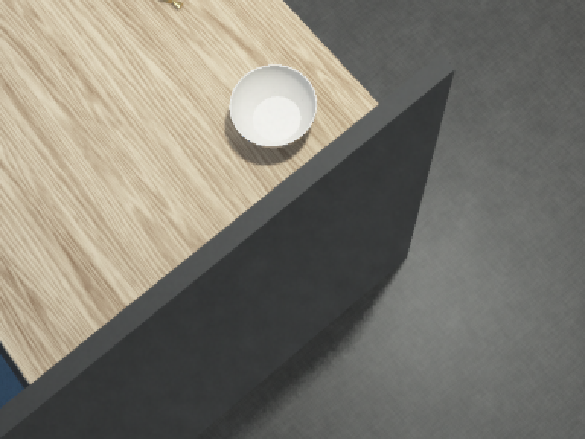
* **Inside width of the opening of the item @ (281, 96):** 99 millimetres
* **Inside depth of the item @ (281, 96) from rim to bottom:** 45 millimetres
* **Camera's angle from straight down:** 14 degrees
